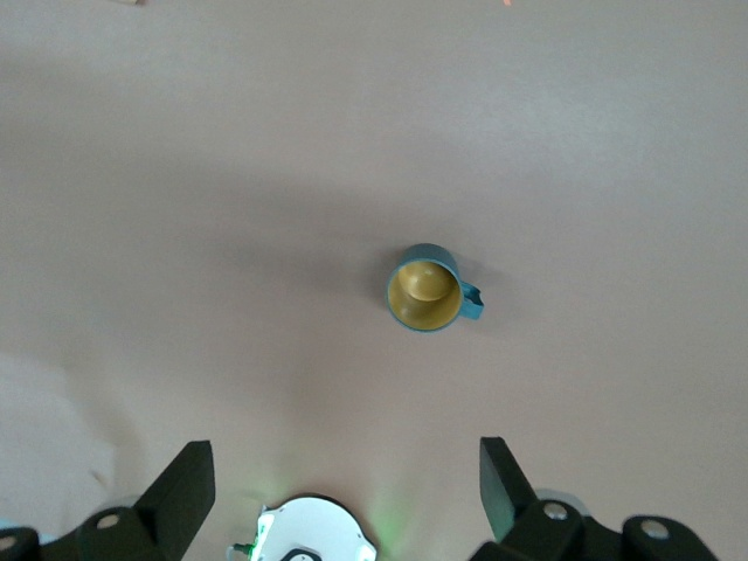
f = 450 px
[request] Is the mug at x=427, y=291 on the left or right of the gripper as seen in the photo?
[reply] right
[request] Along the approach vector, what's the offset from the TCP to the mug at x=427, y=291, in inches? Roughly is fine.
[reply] 15
